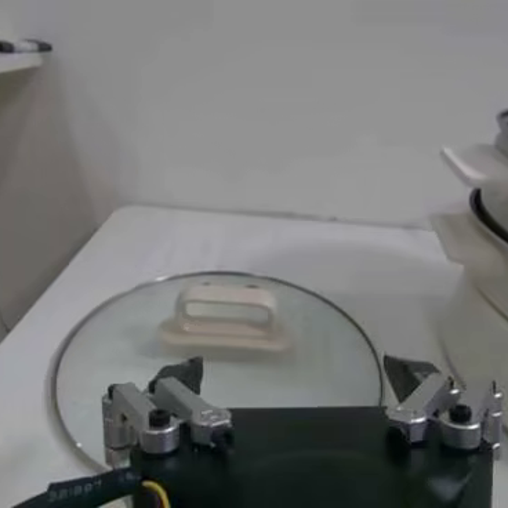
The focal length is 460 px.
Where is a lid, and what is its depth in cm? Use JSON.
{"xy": [287, 351], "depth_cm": 42.2}
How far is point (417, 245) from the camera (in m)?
0.653
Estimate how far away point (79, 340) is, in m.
0.411
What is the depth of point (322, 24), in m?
0.585
